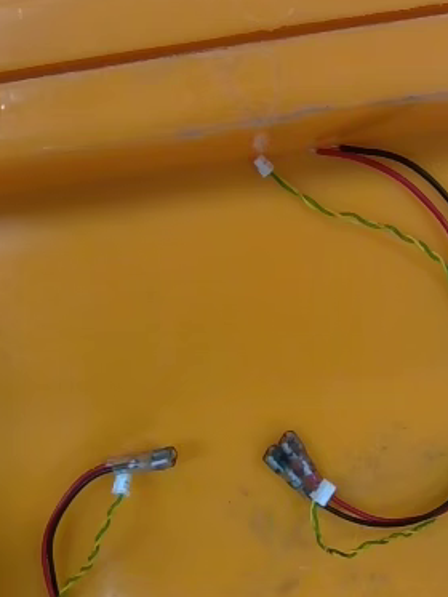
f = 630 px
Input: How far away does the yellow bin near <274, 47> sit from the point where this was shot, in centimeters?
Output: 13.7 cm
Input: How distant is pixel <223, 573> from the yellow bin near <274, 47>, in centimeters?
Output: 18.1 cm
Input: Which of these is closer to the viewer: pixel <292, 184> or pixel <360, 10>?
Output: pixel <360, 10>
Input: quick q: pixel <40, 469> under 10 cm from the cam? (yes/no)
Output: no
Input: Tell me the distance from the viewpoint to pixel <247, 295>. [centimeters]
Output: 21.1 cm
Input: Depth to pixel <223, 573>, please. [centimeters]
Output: 22.9 cm
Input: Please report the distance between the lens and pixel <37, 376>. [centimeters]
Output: 22.0 cm
